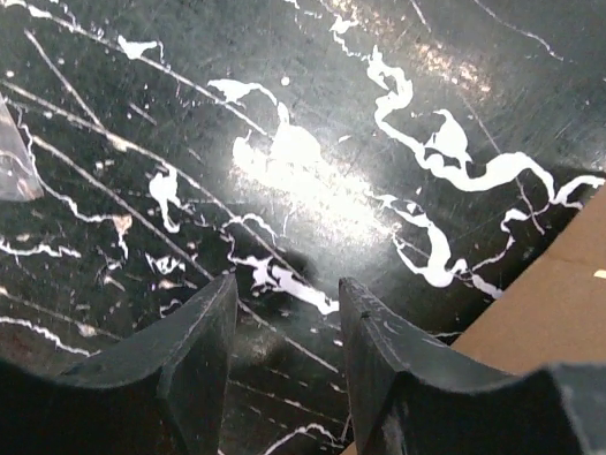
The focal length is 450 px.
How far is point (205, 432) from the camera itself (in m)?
0.106

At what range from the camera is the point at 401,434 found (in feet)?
0.238

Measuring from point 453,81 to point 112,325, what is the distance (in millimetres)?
155

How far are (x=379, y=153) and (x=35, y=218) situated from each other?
12.2 centimetres

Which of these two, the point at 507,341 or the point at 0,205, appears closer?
the point at 0,205

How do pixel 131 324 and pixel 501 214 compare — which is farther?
pixel 501 214

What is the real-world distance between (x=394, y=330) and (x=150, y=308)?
96 millimetres

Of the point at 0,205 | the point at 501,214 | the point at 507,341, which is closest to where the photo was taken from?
the point at 0,205

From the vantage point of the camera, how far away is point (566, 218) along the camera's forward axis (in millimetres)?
195

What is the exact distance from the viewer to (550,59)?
0.181 metres

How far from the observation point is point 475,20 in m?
0.171

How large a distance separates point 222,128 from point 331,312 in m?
0.080

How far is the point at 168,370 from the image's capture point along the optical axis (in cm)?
7.4

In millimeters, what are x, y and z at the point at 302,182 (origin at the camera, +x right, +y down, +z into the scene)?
(0, -16, 164)

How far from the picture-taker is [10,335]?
0.485 ft

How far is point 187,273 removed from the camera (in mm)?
159

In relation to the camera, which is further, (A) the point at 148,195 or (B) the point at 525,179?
(B) the point at 525,179

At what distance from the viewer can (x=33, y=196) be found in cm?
14.3

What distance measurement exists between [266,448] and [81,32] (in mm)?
164

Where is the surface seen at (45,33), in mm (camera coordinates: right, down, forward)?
(-81, -61, 137)

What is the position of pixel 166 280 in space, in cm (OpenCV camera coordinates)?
(-4.8, 1.9, 15.8)

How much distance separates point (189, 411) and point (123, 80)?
10.8 cm

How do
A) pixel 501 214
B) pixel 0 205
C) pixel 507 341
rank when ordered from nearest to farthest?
pixel 0 205 < pixel 507 341 < pixel 501 214
